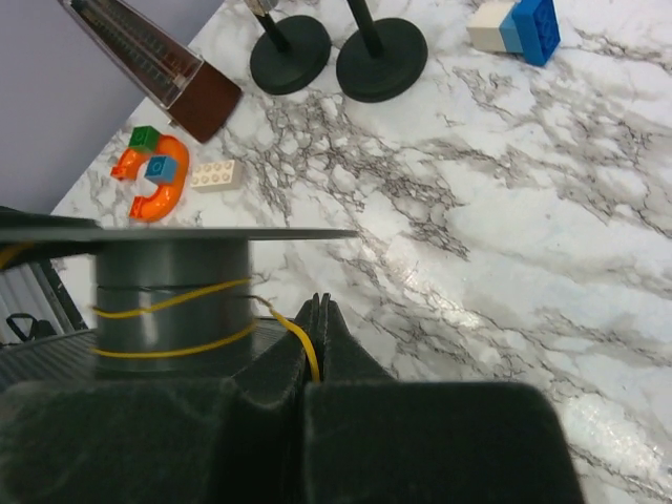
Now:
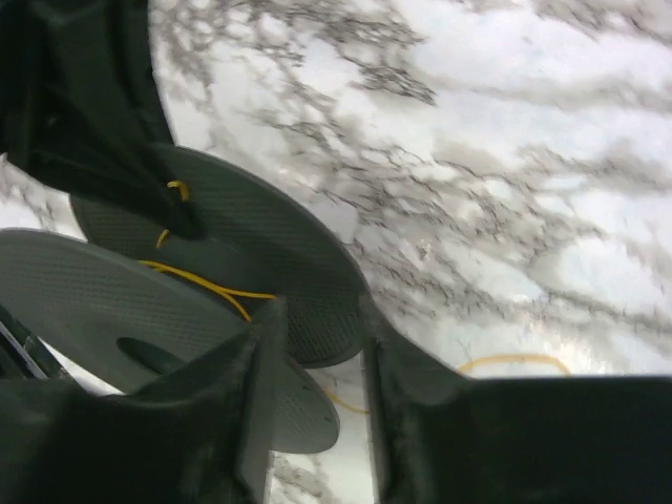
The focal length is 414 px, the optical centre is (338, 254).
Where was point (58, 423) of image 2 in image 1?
on the gripper
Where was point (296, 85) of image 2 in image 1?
[357, 227]
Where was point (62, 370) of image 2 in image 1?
hidden
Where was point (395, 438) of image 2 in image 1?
on the gripper
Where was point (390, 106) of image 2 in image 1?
[431, 256]
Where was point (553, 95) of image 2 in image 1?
[568, 267]
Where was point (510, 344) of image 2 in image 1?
hidden
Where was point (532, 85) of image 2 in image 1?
[551, 256]
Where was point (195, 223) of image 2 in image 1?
hidden
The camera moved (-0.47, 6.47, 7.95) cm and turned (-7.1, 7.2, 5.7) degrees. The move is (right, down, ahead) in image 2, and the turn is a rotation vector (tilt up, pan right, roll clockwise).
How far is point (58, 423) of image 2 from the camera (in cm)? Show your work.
Same point in image 1: it moves with the camera, so can't triangulate
Depth by eye ≈ 3.8 cm
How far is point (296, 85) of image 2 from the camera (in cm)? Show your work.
Same point in image 1: (357, 227)
Lens distortion: small
Corrected for the turn = (357, 227) rotated by (7.1, -7.2, -5.7) degrees = (299, 175)
Parallax in y = 175 - 85 = 90 px
Pixels from centre = 175 - 254 = -79 px
Depth = (focal length · move down - pixels from centre · move ahead) / parallax = (414 · 6.47 - (-79) · 7.95) / 90 = (2678.58 - (-628.05)) / 90 = 3306.63 / 90 = 36.7 cm
